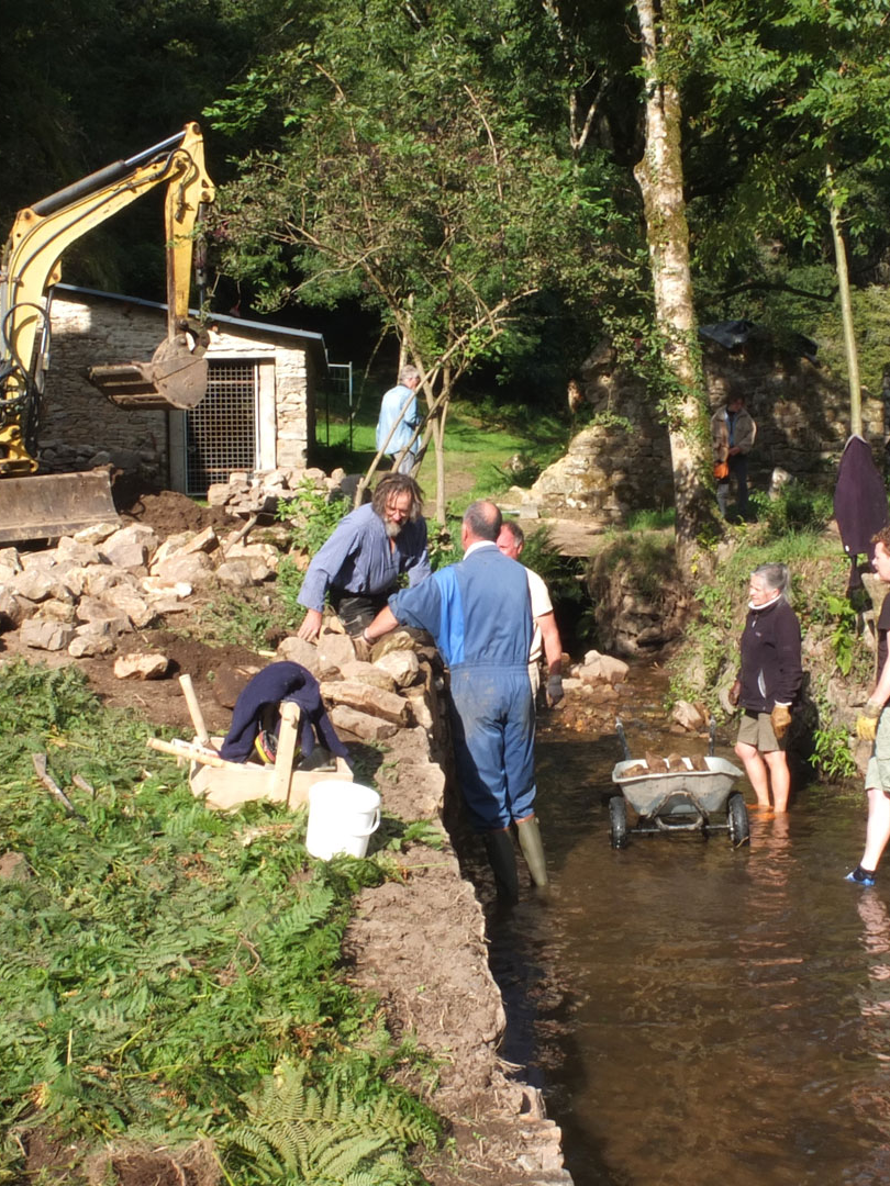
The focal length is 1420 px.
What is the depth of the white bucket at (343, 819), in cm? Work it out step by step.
Opposite edges: (329, 779), (329, 859)
Actual size ≈ 32.5 cm
Apparent size = 859 - 779 = 80 px
Depth = focal length × actual size / apparent size = 1420 × 32.5 / 80 = 576.9 cm
